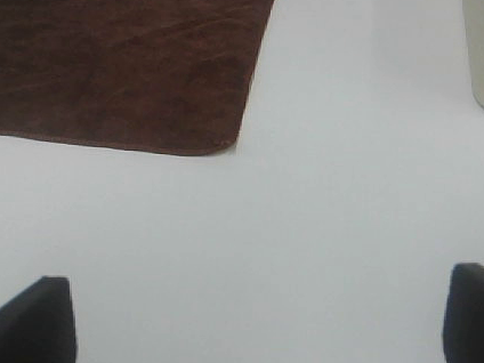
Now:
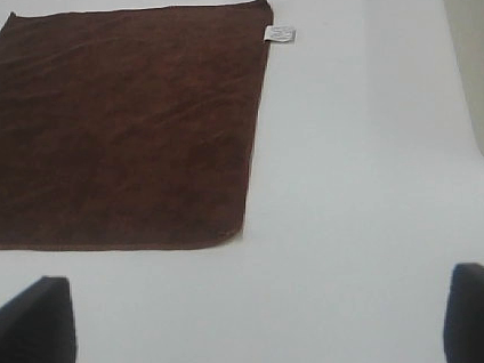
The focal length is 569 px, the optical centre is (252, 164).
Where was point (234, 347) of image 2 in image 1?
[218, 247]
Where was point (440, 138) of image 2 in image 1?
[437, 83]
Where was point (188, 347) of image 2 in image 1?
[173, 242]
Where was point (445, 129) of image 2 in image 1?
[444, 75]
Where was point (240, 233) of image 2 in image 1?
[234, 146]
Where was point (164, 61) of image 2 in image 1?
out of view
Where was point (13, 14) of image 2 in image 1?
out of view
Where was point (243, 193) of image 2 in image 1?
[241, 111]
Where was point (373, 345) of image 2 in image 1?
[353, 258]
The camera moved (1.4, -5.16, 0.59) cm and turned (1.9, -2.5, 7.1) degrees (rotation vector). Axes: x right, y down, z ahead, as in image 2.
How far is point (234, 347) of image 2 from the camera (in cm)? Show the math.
Same point in image 1: (218, 247)
Lens distortion: small
With the camera's turn undone = (218, 247) rotated by (-1.9, 2.5, -7.1) degrees = (254, 268)
Disparity in y = 268 - 347 = -79 px
Pixels from centre = 268 - 164 = 104 px
Depth = (focal length * move down - pixels from centre * move ahead) / disparity = (569 * (-5.16) - 104 * 0.59) / (-79) = (-2936.04 - 61.36) / (-79) = -2997.4 / (-79) = 37.9 cm
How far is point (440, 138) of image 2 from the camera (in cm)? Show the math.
Same point in image 1: (437, 83)
Lens distortion: small
With the camera's turn undone = (437, 83) rotated by (-1.9, 2.5, -7.1) degrees = (453, 77)
Disparity in y = 77 - 138 = -61 px
Pixels from centre = 77 - 164 = -87 px
Depth = (focal length * move down - pixels from centre * move ahead) / disparity = (569 * (-5.16) - (-87) * 0.59) / (-61) = (-2936.04 - (-51.33)) / (-61) = -2884.71 / (-61) = 47.3 cm
